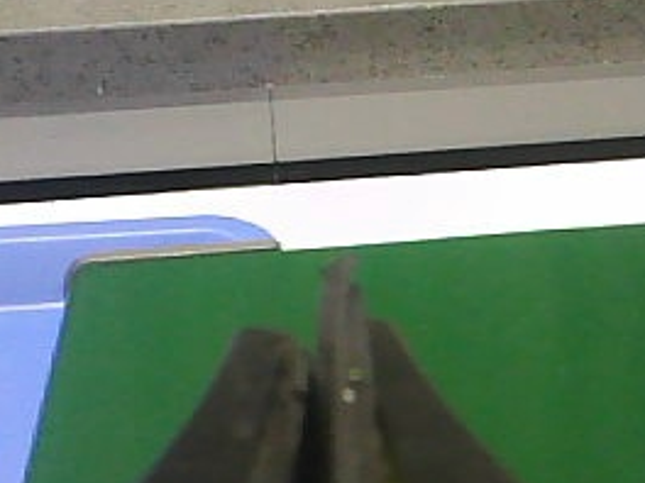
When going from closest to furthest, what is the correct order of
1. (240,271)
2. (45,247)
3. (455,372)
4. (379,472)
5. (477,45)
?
1. (379,472)
2. (455,372)
3. (240,271)
4. (45,247)
5. (477,45)

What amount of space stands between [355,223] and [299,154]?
0.186ft

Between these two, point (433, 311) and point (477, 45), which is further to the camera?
point (477, 45)

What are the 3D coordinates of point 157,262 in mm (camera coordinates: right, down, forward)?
(-56, 7, 410)

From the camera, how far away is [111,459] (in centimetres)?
33.6

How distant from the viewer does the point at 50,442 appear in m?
0.34

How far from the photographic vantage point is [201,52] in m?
0.56

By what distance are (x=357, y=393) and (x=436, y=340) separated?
27.4 centimetres

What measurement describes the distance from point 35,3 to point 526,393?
33.6 cm

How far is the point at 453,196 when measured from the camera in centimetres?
57.6

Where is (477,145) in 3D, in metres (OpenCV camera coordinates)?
(0.077, -0.048, 0.598)

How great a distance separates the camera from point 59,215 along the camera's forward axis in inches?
22.51

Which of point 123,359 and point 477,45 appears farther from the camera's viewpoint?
point 477,45

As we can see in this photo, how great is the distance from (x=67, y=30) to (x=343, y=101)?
13.4cm

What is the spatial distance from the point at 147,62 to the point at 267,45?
5.7 cm

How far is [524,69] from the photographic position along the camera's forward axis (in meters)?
0.57

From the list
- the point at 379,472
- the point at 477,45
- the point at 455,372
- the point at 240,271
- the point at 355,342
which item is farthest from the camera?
the point at 477,45

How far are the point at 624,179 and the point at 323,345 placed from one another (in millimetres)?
499

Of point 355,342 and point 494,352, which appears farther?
point 494,352

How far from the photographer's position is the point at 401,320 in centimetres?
37.9

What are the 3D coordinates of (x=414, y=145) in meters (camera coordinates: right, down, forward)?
(0.045, -0.048, 0.595)

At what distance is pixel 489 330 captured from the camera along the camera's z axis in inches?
14.68

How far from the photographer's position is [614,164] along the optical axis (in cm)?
59.9
